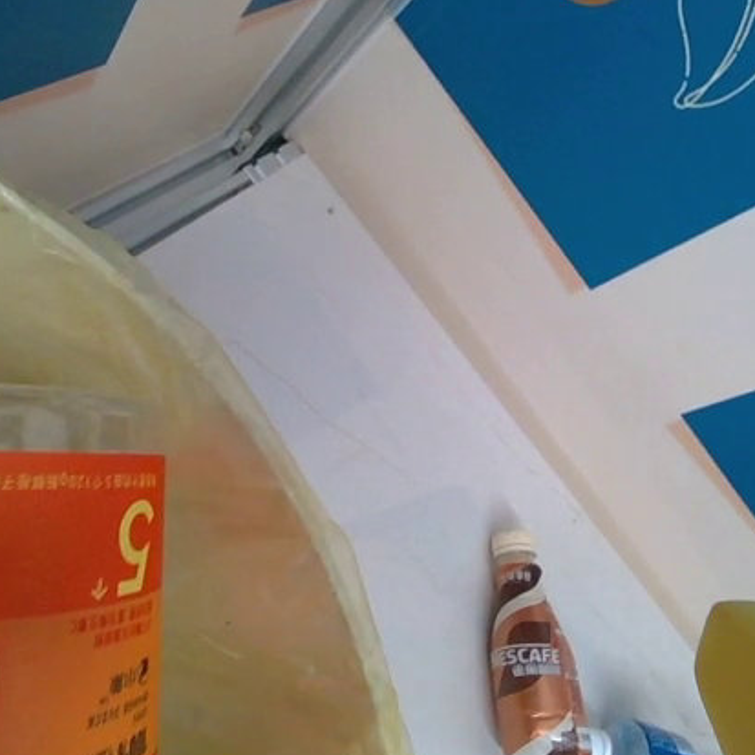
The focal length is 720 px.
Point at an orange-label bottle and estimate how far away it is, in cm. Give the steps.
Position in the image: (534, 673)
Edges: (491, 653), (567, 643)
Size in the image = √((567 - 491)² + (653 - 643)²) = 77 px
Real size ≈ 5.4 cm
Depth = focal length × real size / size in the image = 720 × 5.4 / 77 = 50.5 cm
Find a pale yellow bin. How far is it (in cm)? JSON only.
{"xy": [278, 697], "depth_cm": 14.5}
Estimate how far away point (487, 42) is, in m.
0.492
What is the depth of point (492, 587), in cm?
55.7
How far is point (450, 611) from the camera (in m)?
0.526
